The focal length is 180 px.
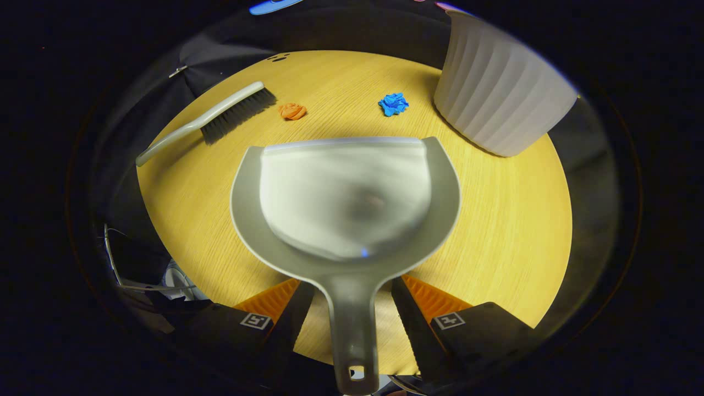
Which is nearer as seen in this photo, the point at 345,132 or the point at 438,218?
the point at 438,218

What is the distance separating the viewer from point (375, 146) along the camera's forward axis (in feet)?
0.54

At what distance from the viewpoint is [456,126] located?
20.2 centimetres

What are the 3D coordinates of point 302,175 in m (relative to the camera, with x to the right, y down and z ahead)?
(-0.050, -0.030, 0.165)

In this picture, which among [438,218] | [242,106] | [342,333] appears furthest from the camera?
[242,106]

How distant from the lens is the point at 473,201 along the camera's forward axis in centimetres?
17.6

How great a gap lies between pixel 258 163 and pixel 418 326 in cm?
20.6

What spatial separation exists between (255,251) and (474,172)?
0.26 m

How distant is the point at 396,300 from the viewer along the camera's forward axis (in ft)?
0.39

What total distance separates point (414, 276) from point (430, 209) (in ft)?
0.25

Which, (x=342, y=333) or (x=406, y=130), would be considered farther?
(x=406, y=130)

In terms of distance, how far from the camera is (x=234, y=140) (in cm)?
20.0

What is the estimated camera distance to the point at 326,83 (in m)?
0.25

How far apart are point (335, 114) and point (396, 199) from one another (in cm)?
16.1

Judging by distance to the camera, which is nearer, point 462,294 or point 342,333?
point 342,333

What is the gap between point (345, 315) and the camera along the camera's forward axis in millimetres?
91

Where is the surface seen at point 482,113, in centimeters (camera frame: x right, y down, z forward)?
(16.2, -12.7, 14.7)

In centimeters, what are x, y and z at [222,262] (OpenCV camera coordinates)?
(-14.7, 7.6, 14.7)

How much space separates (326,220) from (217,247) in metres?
0.14

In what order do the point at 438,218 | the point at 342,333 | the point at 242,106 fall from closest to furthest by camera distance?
the point at 342,333 → the point at 438,218 → the point at 242,106

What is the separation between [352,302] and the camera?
0.313ft

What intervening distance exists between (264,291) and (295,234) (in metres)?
0.07

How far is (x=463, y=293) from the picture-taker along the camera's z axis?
0.460ft
